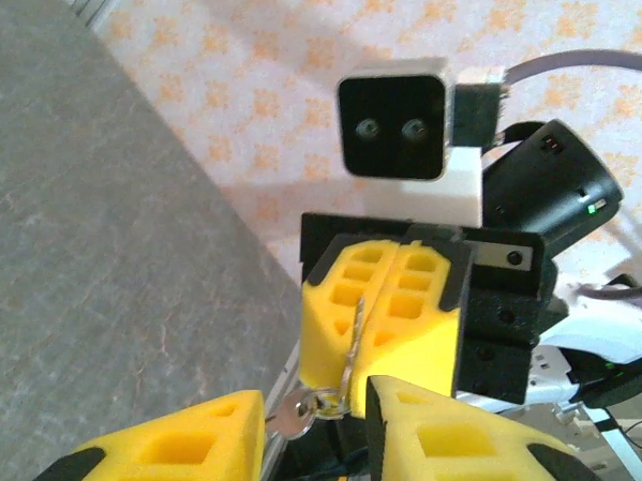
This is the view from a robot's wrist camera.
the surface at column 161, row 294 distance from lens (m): 0.505
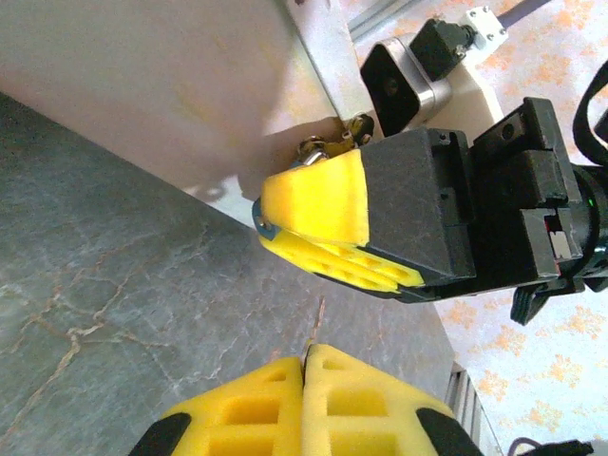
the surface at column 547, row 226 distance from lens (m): 0.127
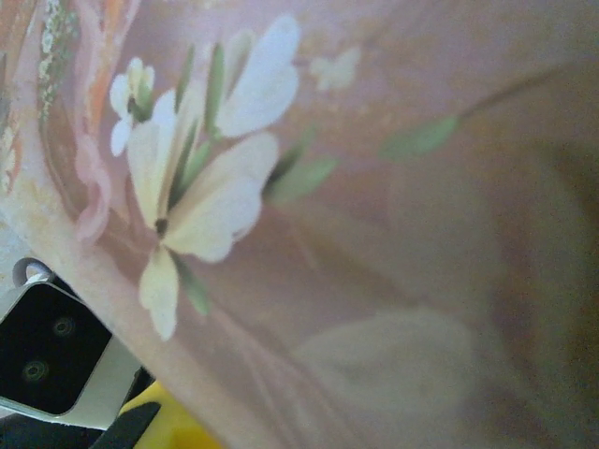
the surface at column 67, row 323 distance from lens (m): 0.146
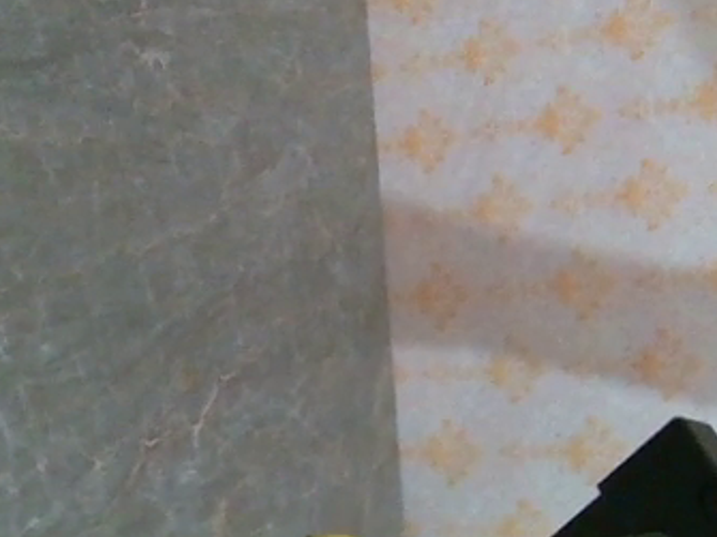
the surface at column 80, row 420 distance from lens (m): 0.342
